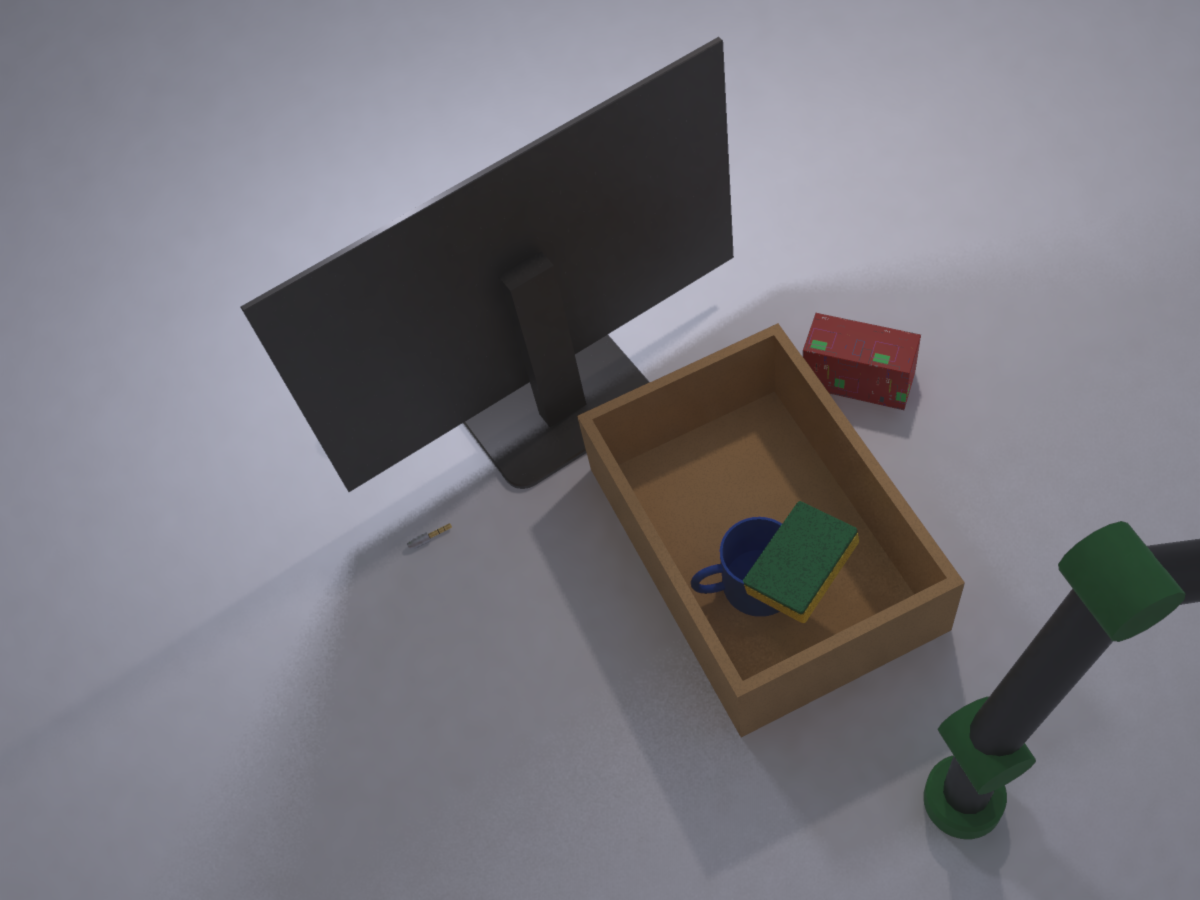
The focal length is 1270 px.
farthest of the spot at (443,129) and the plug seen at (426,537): the spot at (443,129)
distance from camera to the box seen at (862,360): 1.5 metres
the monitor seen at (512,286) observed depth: 1.3 metres
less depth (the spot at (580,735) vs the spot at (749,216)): the spot at (580,735)
